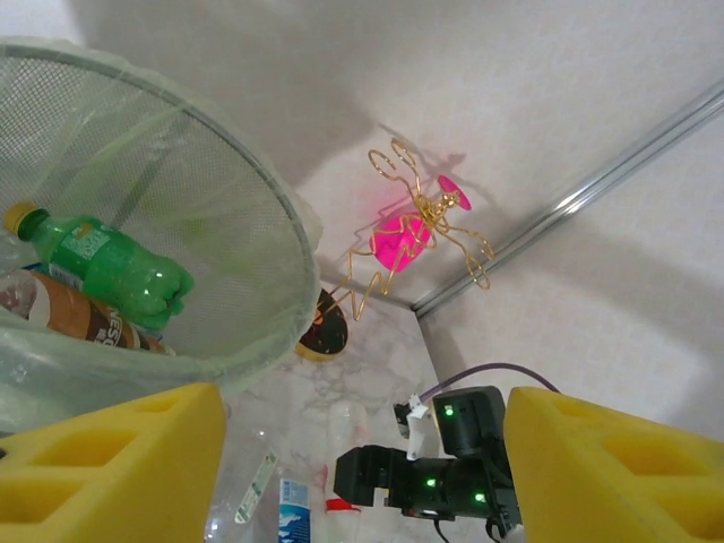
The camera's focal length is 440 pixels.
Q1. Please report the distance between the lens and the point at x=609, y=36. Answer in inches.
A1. about 24.0in

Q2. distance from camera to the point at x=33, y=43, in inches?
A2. about 11.4in

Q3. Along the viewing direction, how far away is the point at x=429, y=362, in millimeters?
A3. about 967mm

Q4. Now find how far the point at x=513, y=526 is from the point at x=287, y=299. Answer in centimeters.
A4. about 29.3cm

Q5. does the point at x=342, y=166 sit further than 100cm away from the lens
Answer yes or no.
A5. no

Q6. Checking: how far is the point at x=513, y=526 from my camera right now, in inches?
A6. about 15.8in

